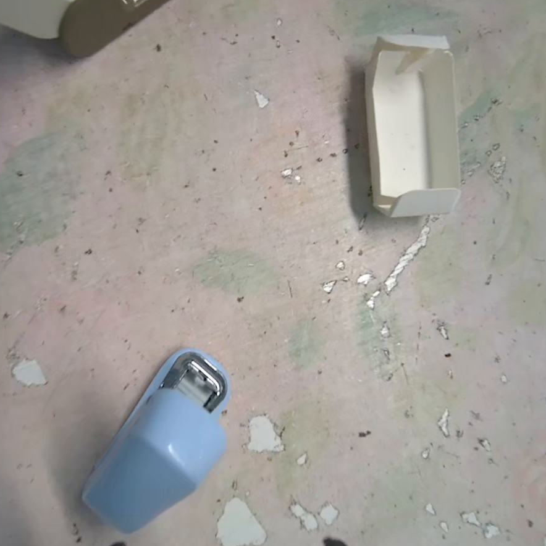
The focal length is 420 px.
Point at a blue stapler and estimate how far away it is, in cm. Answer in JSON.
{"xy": [167, 449], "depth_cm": 11.3}
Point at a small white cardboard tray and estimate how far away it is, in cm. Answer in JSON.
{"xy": [409, 71], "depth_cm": 17.9}
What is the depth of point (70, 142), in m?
0.161
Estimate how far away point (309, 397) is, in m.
0.173
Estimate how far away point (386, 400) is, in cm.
17.8
